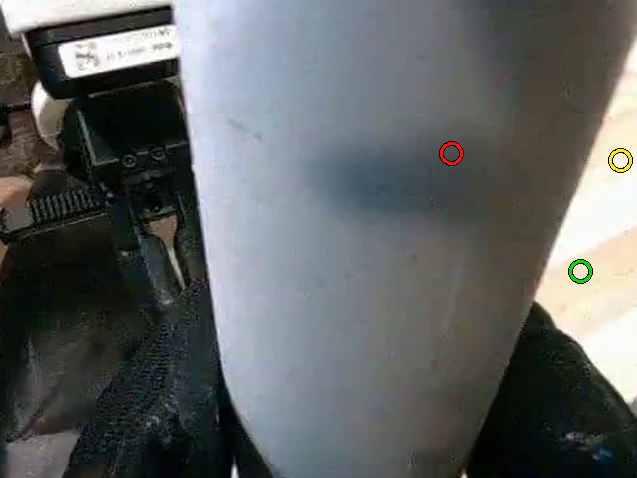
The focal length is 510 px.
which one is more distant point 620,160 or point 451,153 point 620,160
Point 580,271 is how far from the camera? ~214mm
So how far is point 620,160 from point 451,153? ~281mm
